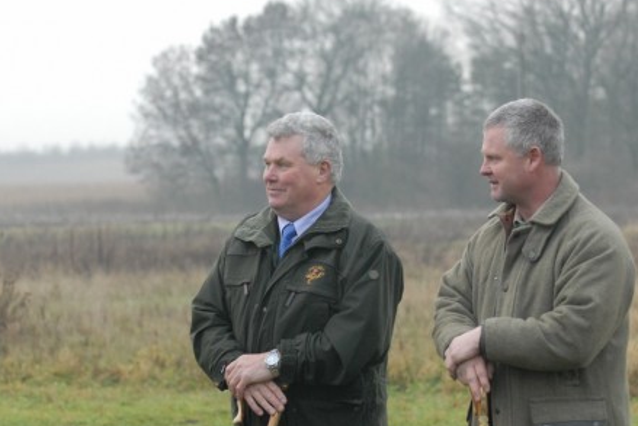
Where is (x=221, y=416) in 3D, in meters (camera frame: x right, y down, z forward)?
(-0.80, 1.67, 11.24)

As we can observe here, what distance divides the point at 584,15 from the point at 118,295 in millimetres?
43081

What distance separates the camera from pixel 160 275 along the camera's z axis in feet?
69.9

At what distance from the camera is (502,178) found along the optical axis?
4738mm

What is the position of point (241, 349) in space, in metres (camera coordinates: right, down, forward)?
(-0.29, 0.51, 5.10)

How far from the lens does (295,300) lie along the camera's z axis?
16.3 ft

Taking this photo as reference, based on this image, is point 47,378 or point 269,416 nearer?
point 269,416

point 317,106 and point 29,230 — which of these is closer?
point 29,230

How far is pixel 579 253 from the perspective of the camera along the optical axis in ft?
15.0

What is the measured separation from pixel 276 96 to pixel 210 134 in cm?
349

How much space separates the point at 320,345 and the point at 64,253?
1959 cm

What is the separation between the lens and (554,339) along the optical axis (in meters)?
4.46

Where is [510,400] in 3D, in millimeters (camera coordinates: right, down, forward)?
(649, 635, 4627)

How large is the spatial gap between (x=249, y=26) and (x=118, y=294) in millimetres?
42409

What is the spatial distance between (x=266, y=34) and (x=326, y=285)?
56175mm

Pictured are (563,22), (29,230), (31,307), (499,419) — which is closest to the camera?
(499,419)

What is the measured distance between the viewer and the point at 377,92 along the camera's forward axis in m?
64.3

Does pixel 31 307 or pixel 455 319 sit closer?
pixel 455 319

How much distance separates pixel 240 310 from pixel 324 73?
57509 millimetres

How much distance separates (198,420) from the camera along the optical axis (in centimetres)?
1108

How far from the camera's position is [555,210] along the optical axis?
470 cm

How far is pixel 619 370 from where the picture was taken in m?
4.64

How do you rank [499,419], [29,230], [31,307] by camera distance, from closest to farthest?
1. [499,419]
2. [31,307]
3. [29,230]
